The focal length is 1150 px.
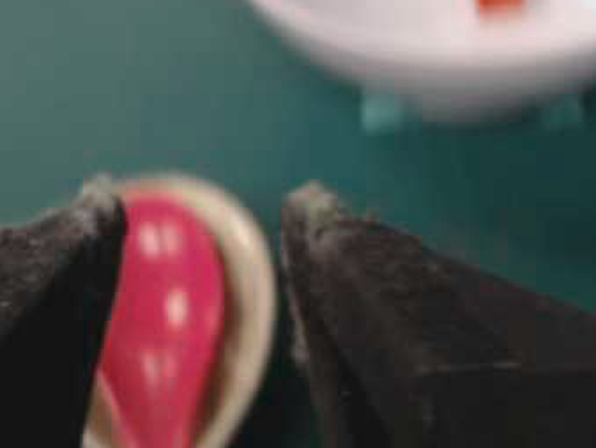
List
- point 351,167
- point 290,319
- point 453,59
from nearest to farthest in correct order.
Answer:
point 453,59 < point 290,319 < point 351,167

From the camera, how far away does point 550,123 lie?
35.1 centimetres

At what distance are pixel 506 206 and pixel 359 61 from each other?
6.4 centimetres

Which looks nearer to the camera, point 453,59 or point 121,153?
point 453,59

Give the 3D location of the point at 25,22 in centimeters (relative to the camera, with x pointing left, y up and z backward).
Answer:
(9.8, 7.2, -40.4)

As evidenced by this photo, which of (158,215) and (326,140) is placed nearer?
(158,215)

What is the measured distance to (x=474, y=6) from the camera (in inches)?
14.70

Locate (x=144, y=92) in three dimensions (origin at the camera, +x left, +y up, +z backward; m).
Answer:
(0.051, 0.043, -0.376)

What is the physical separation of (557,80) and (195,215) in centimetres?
10.3

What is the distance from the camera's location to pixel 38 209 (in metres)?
0.348

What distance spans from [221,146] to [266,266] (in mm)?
79

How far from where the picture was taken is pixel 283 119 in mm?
362

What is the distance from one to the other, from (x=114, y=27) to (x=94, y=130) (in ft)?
0.161

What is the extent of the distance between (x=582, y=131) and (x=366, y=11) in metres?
0.077

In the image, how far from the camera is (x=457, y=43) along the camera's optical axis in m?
0.364

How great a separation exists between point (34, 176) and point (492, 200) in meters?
0.141

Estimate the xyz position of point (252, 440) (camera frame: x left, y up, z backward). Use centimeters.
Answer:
(1.2, -5.4, -29.3)

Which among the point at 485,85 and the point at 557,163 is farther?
the point at 557,163

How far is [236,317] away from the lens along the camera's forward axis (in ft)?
0.960

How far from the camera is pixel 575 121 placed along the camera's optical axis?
0.350 metres

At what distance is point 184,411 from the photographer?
0.862 feet

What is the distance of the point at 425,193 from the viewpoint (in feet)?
1.109

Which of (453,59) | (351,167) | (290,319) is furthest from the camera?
(351,167)
